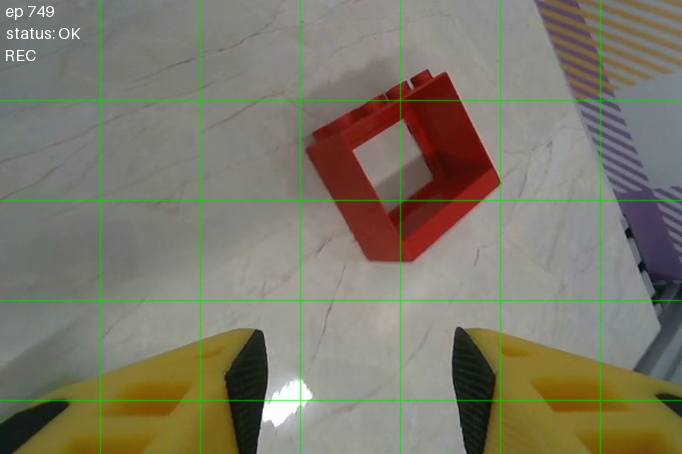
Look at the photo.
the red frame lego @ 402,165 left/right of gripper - Right.
